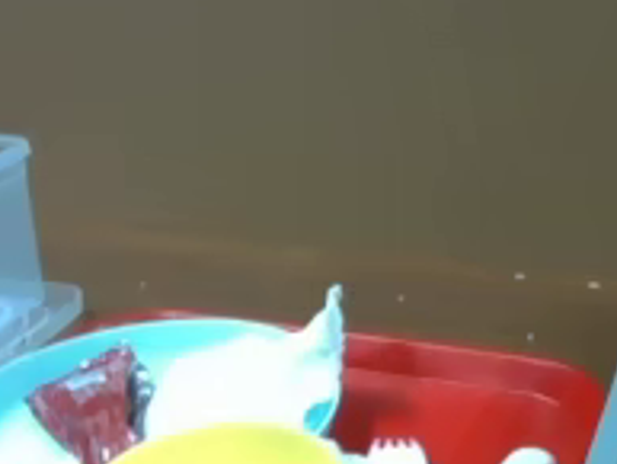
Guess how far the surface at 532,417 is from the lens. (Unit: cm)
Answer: Its depth is about 47.2 cm.
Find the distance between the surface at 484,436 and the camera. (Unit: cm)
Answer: Roughly 46.3 cm from the viewpoint.
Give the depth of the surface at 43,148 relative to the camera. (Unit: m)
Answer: 0.793 m or so.
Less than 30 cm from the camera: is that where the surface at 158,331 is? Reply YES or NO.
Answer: NO
